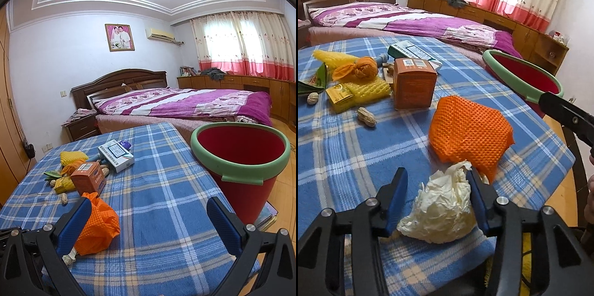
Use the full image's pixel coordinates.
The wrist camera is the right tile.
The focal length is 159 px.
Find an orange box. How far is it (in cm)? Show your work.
Pixel: (414, 87)
Edges: (393, 83), (435, 83)
Apparent size = 435 - 393 = 42 px
Physical size ≈ 4.7 cm
Depth = focal length · physical size / apparent size = 159 · 4.7 / 42 = 17.8 cm
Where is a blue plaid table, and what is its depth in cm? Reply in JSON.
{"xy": [310, 146], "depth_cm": 12.4}
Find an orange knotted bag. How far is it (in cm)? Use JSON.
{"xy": [358, 70], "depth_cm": 17.9}
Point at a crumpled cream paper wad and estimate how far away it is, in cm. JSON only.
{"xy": [443, 212], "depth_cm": 8.3}
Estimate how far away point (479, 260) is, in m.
0.089
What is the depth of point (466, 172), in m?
0.110
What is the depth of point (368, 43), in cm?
35.5
